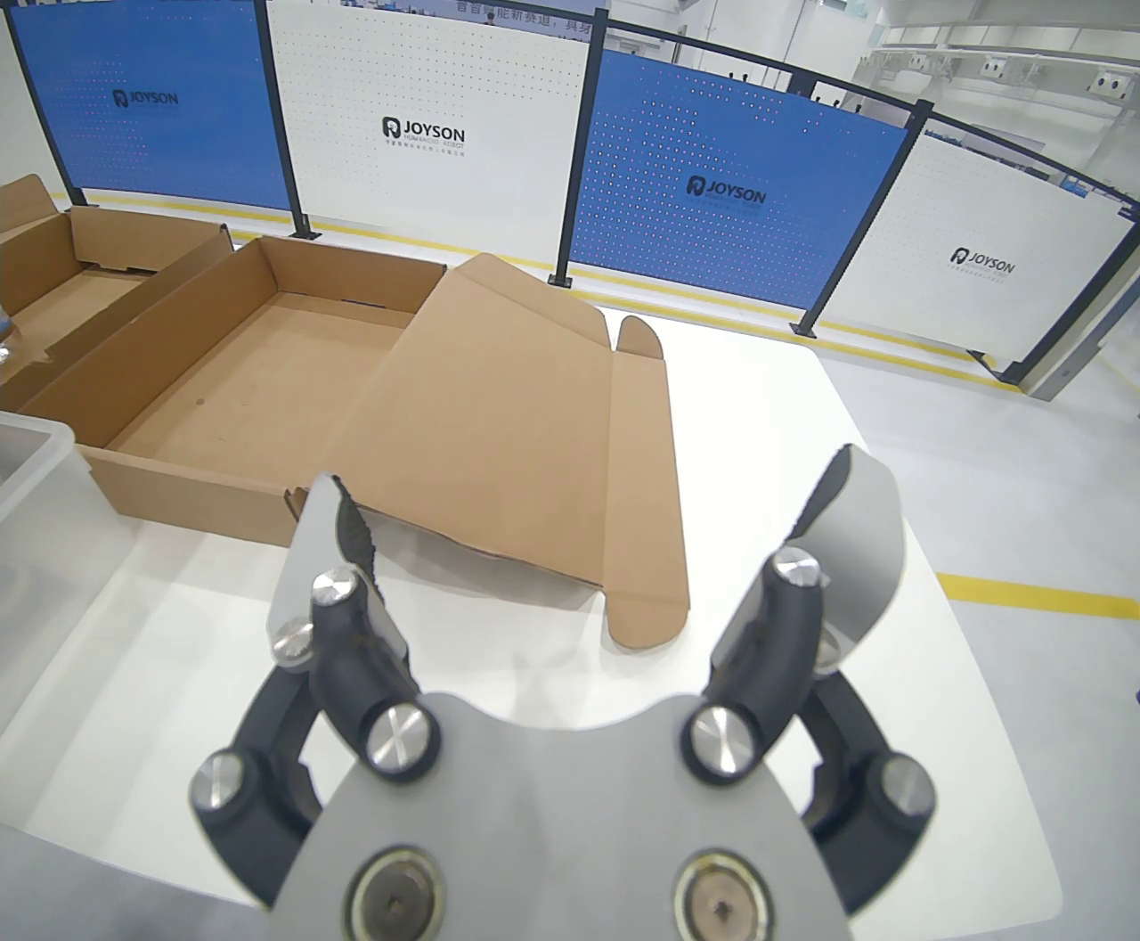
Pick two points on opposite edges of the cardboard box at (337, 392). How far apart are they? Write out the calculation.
Physical size ~ 48.2 cm
Opposite edges: (115, 334), (676, 482)
Size in the image = sqrt((676 - 115)**2 + (482 - 334)**2) = 580 px
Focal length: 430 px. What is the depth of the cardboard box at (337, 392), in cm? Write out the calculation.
Distance = focal length * physical size / size in the image = 430 * 48.2 / 580 = 35.7 cm
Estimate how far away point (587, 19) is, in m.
1.693
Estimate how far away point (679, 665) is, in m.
0.276
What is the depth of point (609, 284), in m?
2.492
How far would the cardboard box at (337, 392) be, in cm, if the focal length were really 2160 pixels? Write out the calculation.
Distance = focal length * physical size / size in the image = 2160 * 48.2 / 580 = 179.5 cm
